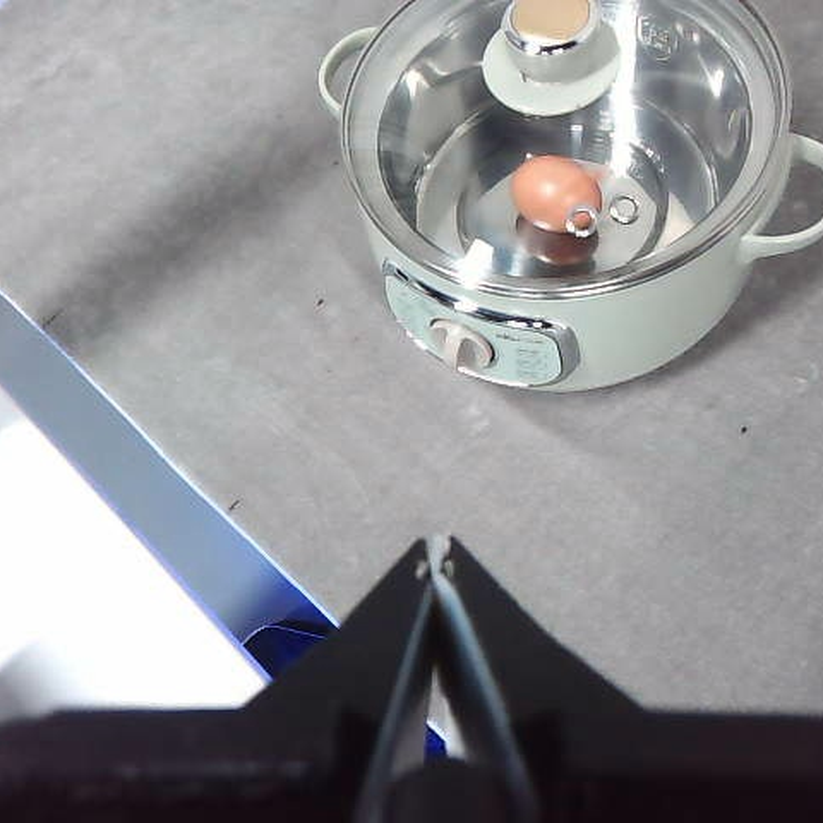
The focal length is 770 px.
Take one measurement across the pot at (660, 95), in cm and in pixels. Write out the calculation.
True span ≈ 22.6 cm
Edges: (369, 238), (789, 104)
Apparent span = √((789 - 369)² + (238 - 104)²) = 441 px
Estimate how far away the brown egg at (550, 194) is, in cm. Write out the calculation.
True span ≈ 5.5 cm
Edges: (511, 194), (600, 194)
Apparent span = 600 - 511 = 89 px
Depth = focal length · true span / apparent span = 770 · 5.5 / 89 = 47.6 cm
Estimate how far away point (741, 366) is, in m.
0.493
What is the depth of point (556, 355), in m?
0.420
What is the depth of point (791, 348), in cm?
49.1
